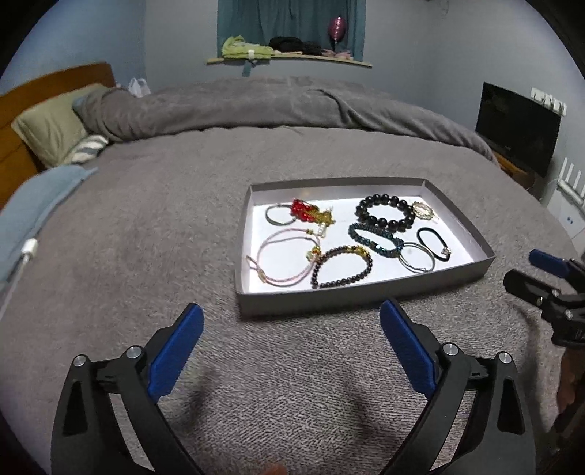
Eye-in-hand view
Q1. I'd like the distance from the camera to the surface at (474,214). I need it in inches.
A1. Roughly 12in.

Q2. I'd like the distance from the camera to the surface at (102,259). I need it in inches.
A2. Roughly 9in.

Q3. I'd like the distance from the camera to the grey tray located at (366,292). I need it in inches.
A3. Roughly 7in.

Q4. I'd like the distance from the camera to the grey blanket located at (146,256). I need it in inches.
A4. Roughly 10in.

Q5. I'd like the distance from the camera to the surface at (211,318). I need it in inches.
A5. Roughly 7in.

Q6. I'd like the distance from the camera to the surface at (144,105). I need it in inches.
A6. Roughly 27in.

